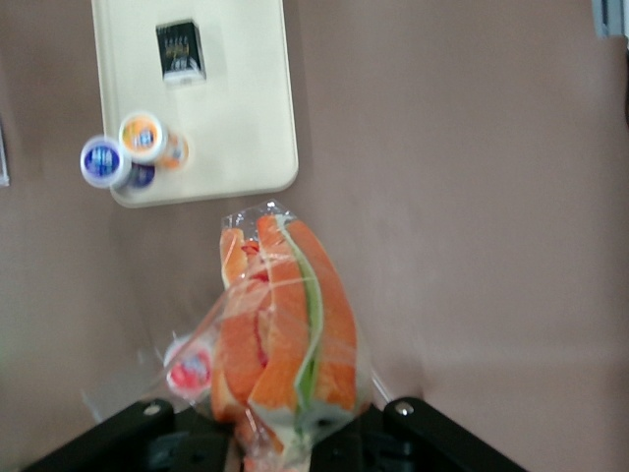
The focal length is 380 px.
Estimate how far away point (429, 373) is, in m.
0.511
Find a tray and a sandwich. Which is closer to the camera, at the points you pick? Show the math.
Tray: at (246, 118), depth ≈ 52.2 cm
Sandwich: at (286, 315), depth ≈ 12.0 cm
Depths: 12.0 < 52.2
Closer: sandwich
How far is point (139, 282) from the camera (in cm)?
53.4
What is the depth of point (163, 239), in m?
0.532
